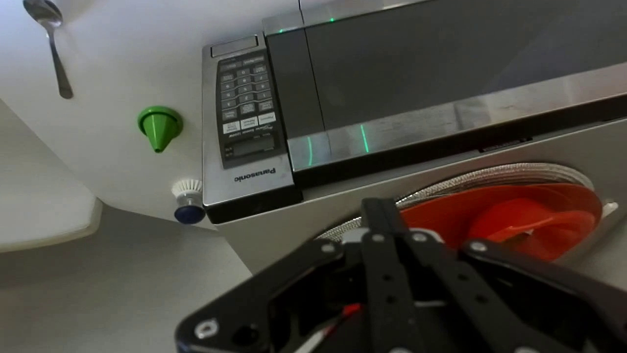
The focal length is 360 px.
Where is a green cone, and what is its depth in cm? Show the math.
Position in the image: (159, 121)
Opposite edges: (149, 107), (171, 139)
Span in pixels = √((171 - 149)² + (139 - 107)²) = 39 px
Real span ≈ 6.1 cm
Distance = focal length × real span / span in pixels = 360 × 6.1 / 39 = 56.3 cm
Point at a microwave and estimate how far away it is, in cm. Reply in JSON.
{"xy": [379, 89], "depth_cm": 38.4}
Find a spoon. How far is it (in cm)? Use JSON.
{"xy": [49, 21], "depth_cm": 45.5}
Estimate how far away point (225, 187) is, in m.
0.341
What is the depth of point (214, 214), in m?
0.340
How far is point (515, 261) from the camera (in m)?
0.111
